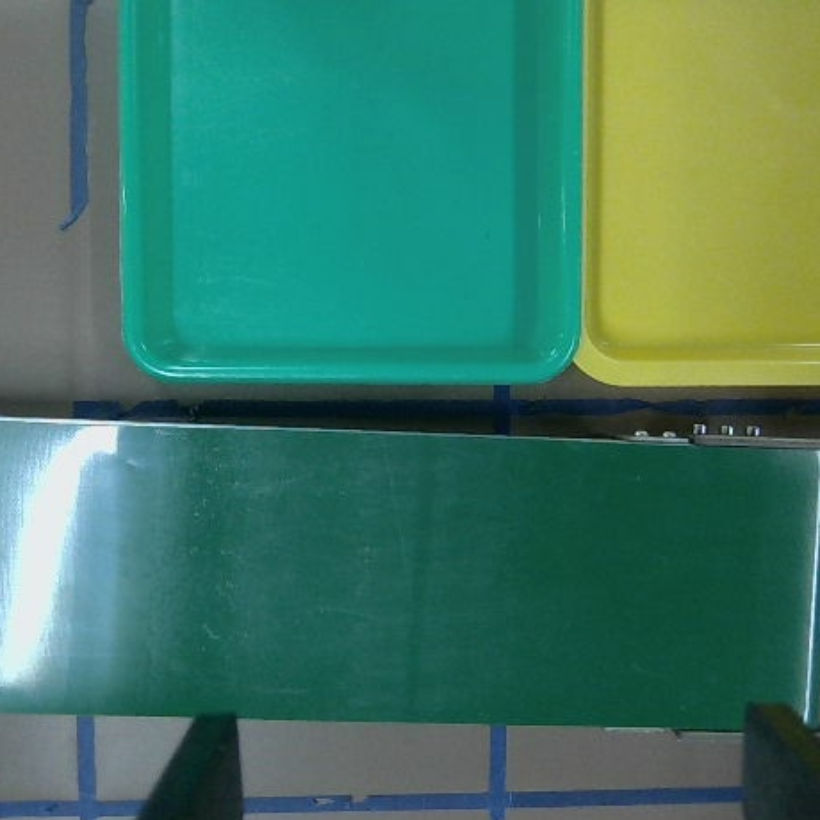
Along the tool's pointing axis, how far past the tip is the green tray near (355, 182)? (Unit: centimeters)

33.4 cm.

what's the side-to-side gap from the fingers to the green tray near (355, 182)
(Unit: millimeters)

Left 52 mm.

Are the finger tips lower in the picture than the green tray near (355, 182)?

Yes.

